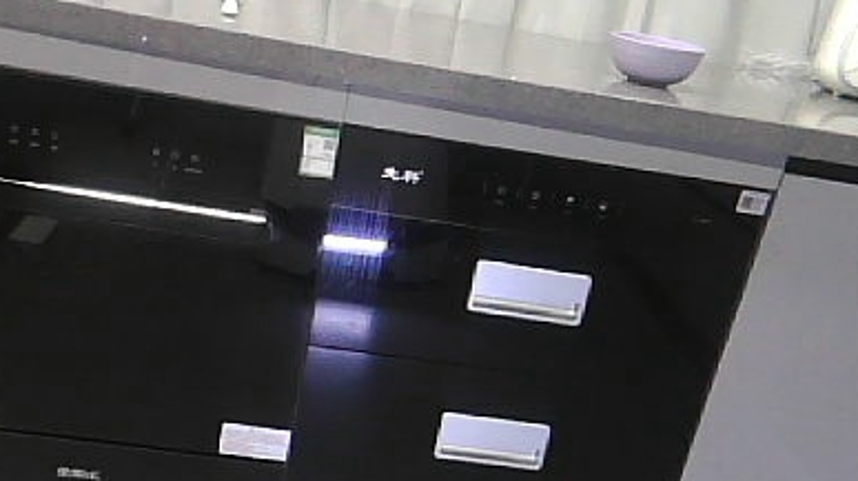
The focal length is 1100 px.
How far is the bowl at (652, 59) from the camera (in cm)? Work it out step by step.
Physical span ≈ 11.2 cm
Edges: (612, 53), (695, 67)
Span in pixels = √((695 - 612)² + (67 - 53)²) = 84 px
Distance = focal length × physical span / span in pixels = 1100 × 11.2 / 84 = 146.7 cm
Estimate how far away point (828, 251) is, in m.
1.496
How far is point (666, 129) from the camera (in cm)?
140.2
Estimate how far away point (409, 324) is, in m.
1.516
